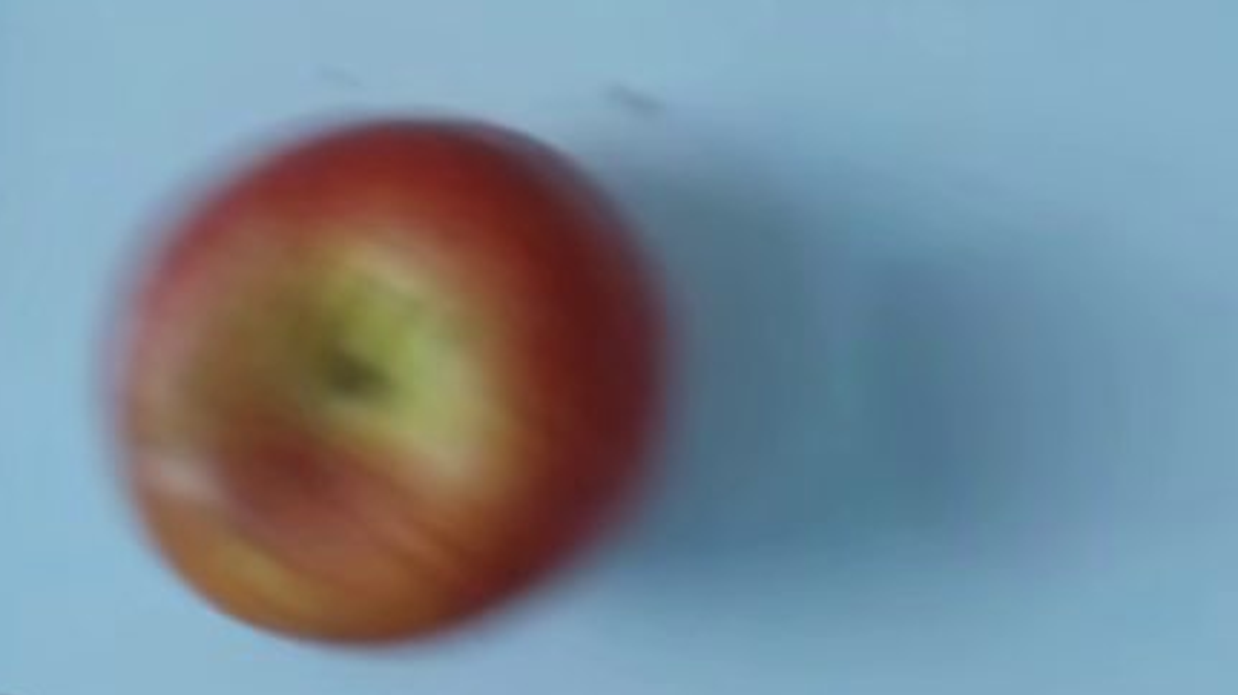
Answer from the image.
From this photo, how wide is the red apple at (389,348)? 7.2 centimeters
